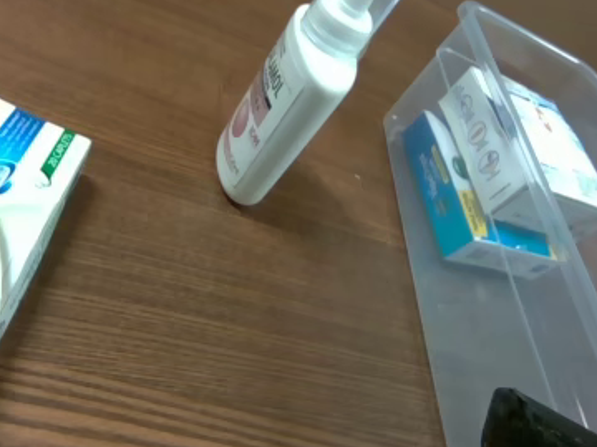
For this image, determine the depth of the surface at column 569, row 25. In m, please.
about 0.67 metres
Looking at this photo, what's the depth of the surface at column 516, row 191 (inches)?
about 11 inches
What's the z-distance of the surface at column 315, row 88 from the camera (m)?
about 0.23 metres
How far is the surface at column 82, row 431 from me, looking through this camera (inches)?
about 8 inches
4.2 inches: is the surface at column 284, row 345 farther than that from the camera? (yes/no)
yes
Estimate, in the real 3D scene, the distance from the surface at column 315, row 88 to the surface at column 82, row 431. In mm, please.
about 167 millimetres
